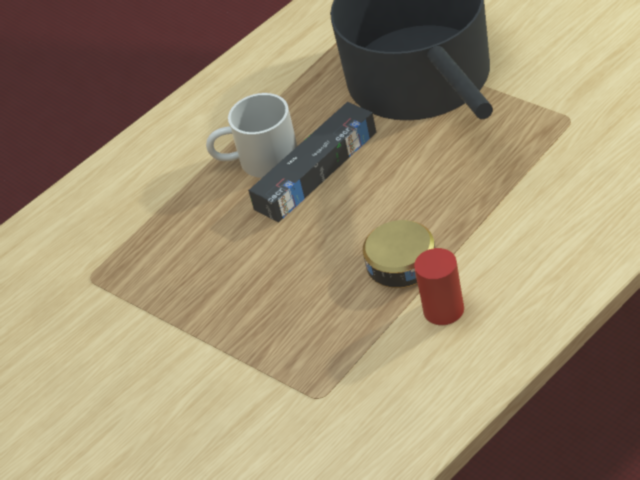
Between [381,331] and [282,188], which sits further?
[282,188]

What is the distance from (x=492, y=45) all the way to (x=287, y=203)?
0.390 metres

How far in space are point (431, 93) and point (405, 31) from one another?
0.188 metres

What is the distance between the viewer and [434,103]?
2.040 metres

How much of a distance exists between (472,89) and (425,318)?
279 millimetres

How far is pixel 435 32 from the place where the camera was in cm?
217.1

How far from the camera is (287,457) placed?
1.715m

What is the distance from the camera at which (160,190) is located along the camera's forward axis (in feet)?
6.731

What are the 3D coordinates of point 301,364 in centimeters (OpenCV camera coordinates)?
(-2.1, 14.2, 180.2)

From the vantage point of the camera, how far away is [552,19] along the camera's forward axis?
2.156 meters

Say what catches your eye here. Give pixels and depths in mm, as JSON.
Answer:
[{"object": "box", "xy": [312, 161], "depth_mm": 1983}, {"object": "pot", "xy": [415, 71], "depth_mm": 1998}]

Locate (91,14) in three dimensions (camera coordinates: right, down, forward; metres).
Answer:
(-0.506, -0.499, 3.507)

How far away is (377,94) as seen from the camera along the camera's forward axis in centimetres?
204.4

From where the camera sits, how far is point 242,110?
6.679ft

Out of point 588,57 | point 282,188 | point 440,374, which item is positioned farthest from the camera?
point 588,57

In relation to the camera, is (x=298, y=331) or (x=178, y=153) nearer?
(x=298, y=331)

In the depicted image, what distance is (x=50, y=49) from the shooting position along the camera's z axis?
3.443 m

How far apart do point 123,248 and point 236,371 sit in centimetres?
26.9
